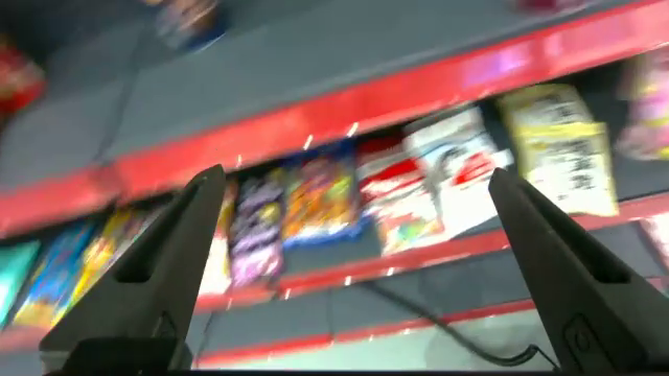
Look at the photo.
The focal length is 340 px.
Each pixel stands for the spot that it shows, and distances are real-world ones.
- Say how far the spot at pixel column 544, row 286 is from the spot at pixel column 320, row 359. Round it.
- 1.03 metres
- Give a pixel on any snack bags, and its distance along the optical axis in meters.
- column 439, row 193, 0.64 metres
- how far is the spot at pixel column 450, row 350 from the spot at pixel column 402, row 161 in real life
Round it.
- 0.59 metres
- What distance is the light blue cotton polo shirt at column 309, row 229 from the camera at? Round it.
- This photo doesn't show any light blue cotton polo shirt.
